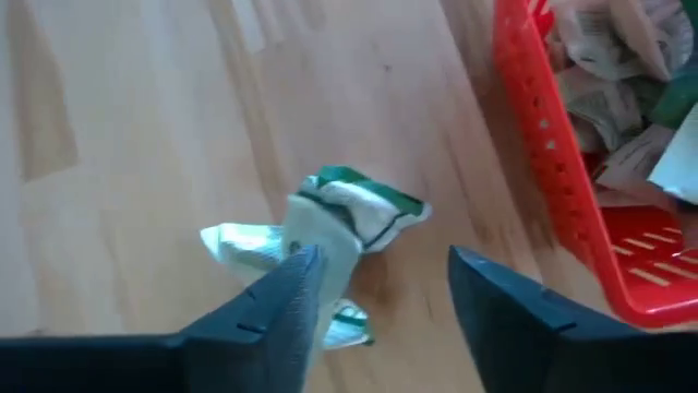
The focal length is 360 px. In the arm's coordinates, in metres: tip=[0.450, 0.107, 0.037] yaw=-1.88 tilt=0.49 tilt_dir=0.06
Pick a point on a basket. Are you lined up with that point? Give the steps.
Basket: at (624, 240)
Where the gripper would land: (397, 252)
Gap right in the picture ≈ 0.078 m
Gap up in the picture ≈ 0.005 m
Picture right, in the arm's axes = (cos(yaw), sin(yaw)) = (cos(-1.88), sin(-1.88)) = (-0.304, -0.953)
Picture up, in the arm's axes = (-sin(yaw), cos(yaw)) = (0.953, -0.304)
Move = gap right × picture right + gap up × picture up = 0.078 × (-0.304, -0.953) + 0.005 × (0.953, -0.304) = (-0.019, -0.076) m
Target = tip + move = (0.450, 0.107) + (-0.019, -0.076) = (0.431, 0.031) m
Length of the move = √((-0.019)² + (-0.076)²) = 0.078 m
Lined up (within 0.02 m)? 0.078 ≥ 0.02, so no
